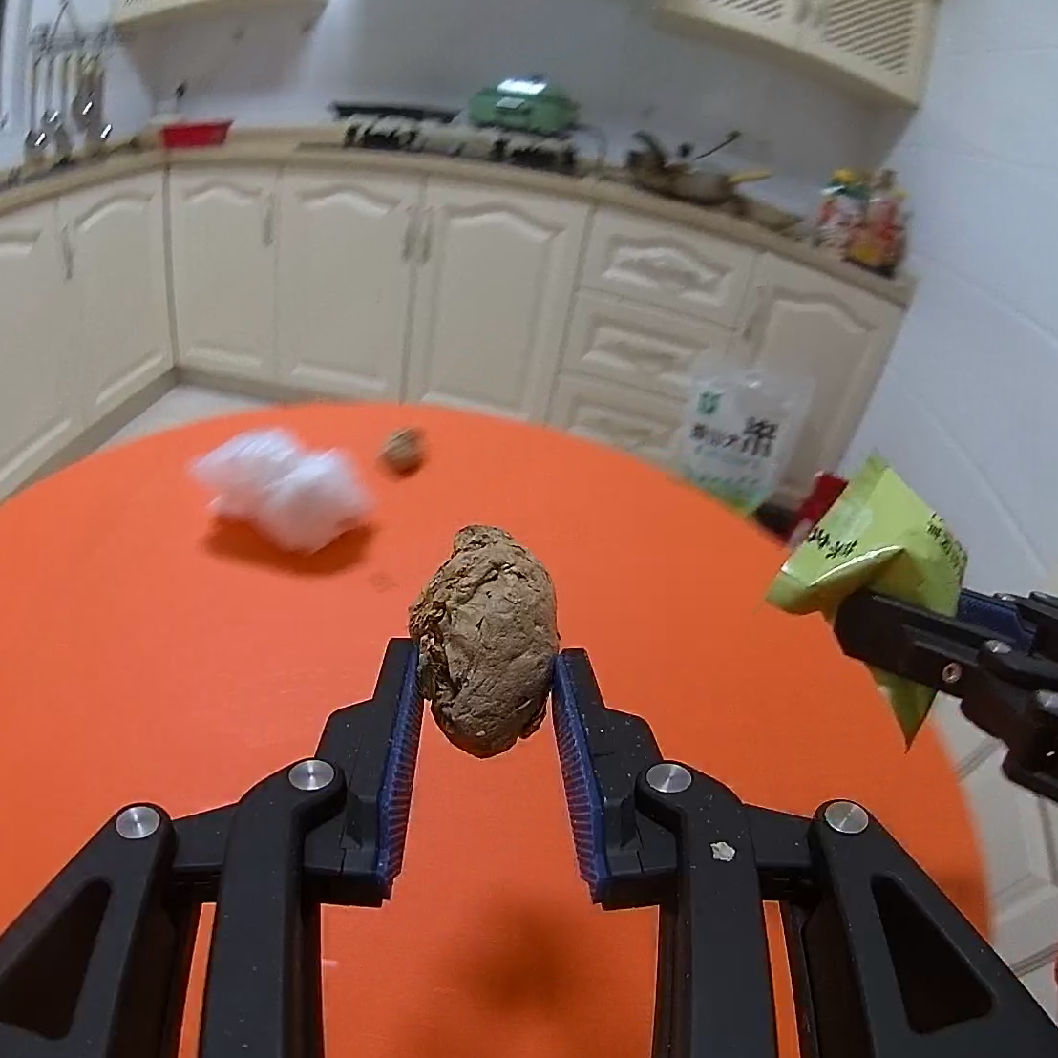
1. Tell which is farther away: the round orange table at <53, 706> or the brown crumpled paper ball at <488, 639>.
the round orange table
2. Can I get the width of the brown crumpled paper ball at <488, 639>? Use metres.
~0.028 metres
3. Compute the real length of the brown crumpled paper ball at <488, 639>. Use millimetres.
~48 millimetres
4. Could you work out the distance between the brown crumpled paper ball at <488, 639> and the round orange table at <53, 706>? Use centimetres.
~21.4 centimetres
